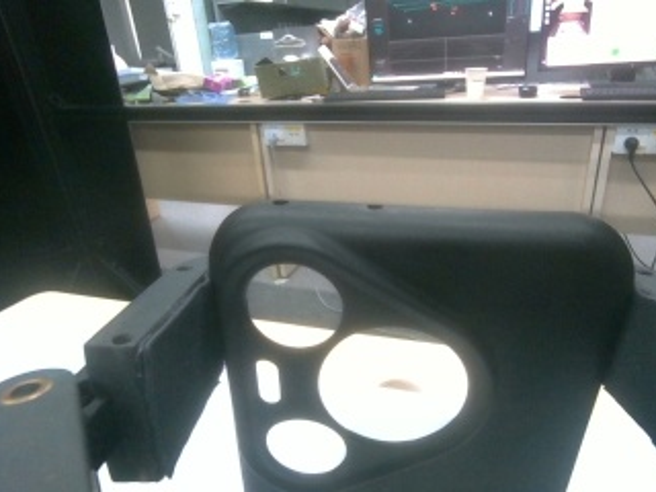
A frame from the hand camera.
**Question:** If I drew a straight line from the surface at (312, 361) to the surface at (517, 271), how long would it be (inches)?
**Answer:** about 1.6 in

**Question:** Which of the two, the surface at (74, 109) or the surface at (517, 271), is further from the camera?
**Answer:** the surface at (74, 109)

**Question:** How far does the camera sit from the surface at (312, 361) (inches)?
**Answer:** about 3.3 in

**Question:** Could you estimate how much farther the surface at (78, 183) is from the camera than the surface at (242, 339) (inches)?
**Answer:** about 54.8 in

**Question:** Say whether the surface at (622, 443) sits closer to the lens than the surface at (398, 261) does. True or false?
**Answer:** false

